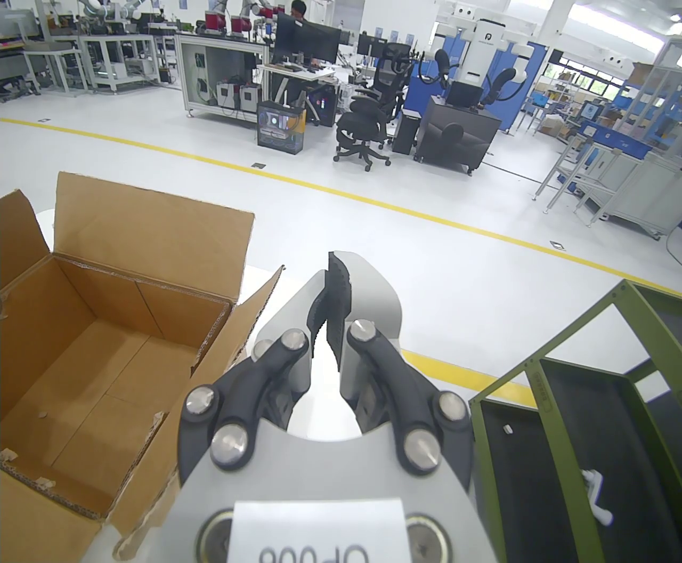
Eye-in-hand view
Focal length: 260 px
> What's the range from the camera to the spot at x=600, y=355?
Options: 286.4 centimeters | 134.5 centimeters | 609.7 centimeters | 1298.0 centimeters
134.5 centimeters
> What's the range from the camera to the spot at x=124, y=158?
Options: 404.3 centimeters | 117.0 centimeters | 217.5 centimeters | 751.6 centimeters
217.5 centimeters
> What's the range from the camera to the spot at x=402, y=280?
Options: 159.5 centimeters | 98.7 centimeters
159.5 centimeters
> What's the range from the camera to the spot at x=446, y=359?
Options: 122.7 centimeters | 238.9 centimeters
122.7 centimeters
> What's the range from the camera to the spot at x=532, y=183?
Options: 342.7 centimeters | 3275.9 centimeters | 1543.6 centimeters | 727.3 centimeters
342.7 centimeters
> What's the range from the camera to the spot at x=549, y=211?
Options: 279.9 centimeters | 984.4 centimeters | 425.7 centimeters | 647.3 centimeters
279.9 centimeters
